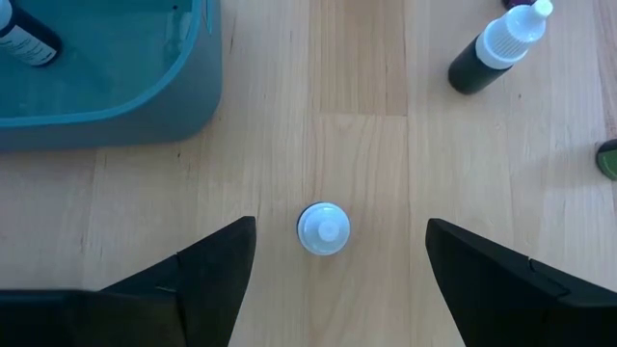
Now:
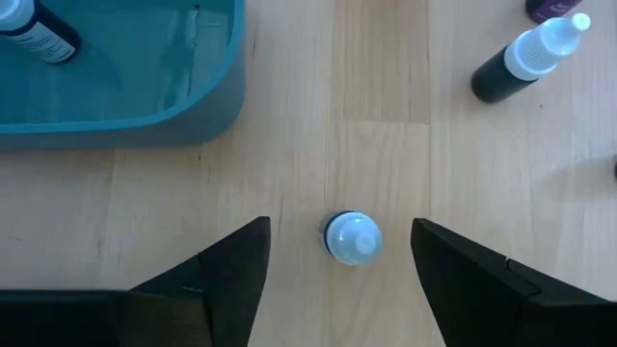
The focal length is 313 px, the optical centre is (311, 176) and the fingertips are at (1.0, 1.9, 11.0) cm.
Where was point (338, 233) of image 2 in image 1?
[304, 223]
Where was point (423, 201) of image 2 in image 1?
[402, 193]
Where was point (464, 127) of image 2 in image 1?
[442, 119]
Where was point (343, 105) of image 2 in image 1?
[320, 99]
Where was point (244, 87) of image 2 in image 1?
[220, 83]
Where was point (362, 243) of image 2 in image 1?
[325, 231]
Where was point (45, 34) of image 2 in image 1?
[25, 37]
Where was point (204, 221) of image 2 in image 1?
[184, 218]
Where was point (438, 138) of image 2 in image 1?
[415, 129]
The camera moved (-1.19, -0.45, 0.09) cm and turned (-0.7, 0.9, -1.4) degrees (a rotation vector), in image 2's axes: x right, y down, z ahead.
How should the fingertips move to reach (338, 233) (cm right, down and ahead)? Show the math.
Match in image 1: (304, 223)
Lens distortion: small
With the camera's turn undone = (304, 223) rotated by (0.7, -0.9, 1.4) degrees = (298, 219)
Shift in x = 298 − 338 = -40 px
Pixels from centre = 298 − 311 = -13 px
Depth = (focal length × move right − pixels from centre × move ahead) ÷ shift = (313 × (-1.19) − (-13) × 0.09) ÷ (-40) = (-372.47 − (-1.17)) ÷ (-40) = -371.3 ÷ (-40) = 9.3 cm
Right of the camera = (x − centre x) × depth ÷ focal length = (338 − 311) × 9.3 ÷ 313 = 0.8 cm
Down from the camera = (y − centre y) × depth ÷ focal length = (233 − 176) × 9.3 ÷ 313 = 1.7 cm
Offset = (right, down, depth) − fingertips = (0.8, 1.7, 9.3) − (1.0, 1.9, 11.0) = (-0.2, -0.2, -1.7) cm
Between the fingers? yes
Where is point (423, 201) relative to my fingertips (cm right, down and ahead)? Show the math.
Match in image 1: (402, 193)
Lens distortion: small
With the camera's turn undone = (402, 193) rotated by (0.7, -0.9, 1.4) degrees = (396, 191)
Shift in x = 396 − 423 = -27 px
Pixels from centre = 396 − 311 = 85 px
Depth = (focal length × move right − pixels from centre × move ahead) ÷ shift = (313 × (-1.19) − 85 × 0.09) ÷ (-27) = (-372.47 − 7.65) ÷ (-27) = -380.12 ÷ (-27) = 14.1 cm
Right of the camera = (x − centre x) × depth ÷ focal length = (423 − 311) × 14.1 ÷ 313 = 5.0 cm
Down from the camera = (y − centre y) × depth ÷ focal length = (201 − 176) × 14.1 ÷ 313 = 1.1 cm
Offset = (right, down, depth) − fingertips = (5.0, 1.1, 14.1) − (1.0, 1.9, 11.0) = (4.0, -0.8, 3.1) cm
Between the fingers? no
